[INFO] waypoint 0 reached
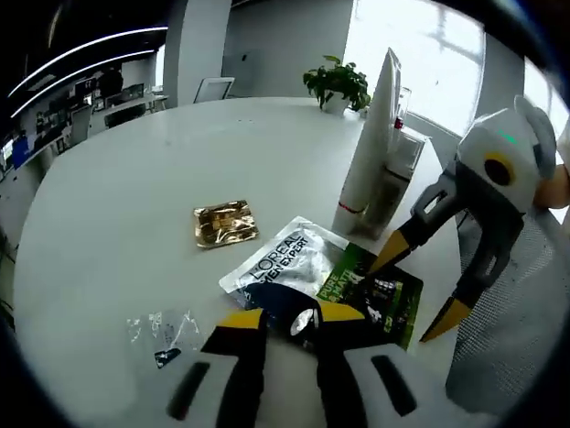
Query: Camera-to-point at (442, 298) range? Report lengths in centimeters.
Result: 14.0 centimeters
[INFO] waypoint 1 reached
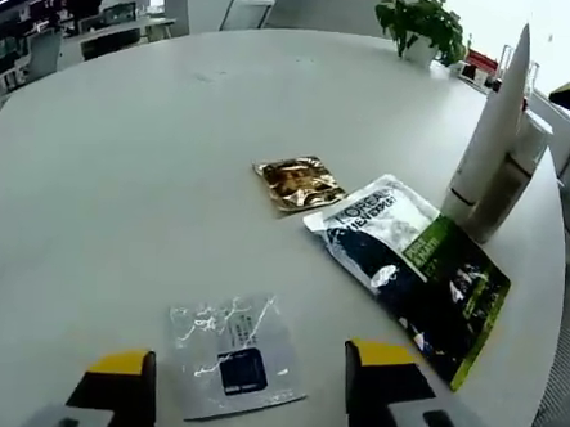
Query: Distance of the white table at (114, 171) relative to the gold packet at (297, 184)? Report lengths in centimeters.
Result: 16.8 centimeters
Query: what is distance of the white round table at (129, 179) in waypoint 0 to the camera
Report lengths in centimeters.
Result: 24.1 centimeters
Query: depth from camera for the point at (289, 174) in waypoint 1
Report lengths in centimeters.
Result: 23.1 centimeters
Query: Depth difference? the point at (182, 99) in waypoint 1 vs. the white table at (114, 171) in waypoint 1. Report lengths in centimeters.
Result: 12.0 centimeters
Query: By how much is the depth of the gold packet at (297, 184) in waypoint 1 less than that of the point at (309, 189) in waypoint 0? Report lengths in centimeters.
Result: 4.2 centimeters
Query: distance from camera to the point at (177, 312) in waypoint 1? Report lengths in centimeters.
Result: 13.4 centimeters
